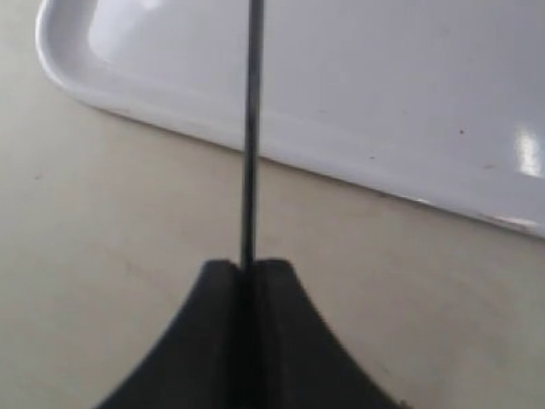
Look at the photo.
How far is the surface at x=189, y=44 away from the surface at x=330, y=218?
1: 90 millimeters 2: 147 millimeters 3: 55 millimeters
1
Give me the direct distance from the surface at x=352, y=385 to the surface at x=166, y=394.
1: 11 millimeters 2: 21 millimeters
2
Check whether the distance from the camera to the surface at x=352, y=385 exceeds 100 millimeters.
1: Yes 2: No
2
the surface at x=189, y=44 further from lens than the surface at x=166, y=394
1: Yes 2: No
1
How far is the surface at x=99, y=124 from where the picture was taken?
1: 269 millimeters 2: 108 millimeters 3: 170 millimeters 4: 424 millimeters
1
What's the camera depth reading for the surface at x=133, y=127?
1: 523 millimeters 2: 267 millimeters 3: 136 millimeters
2
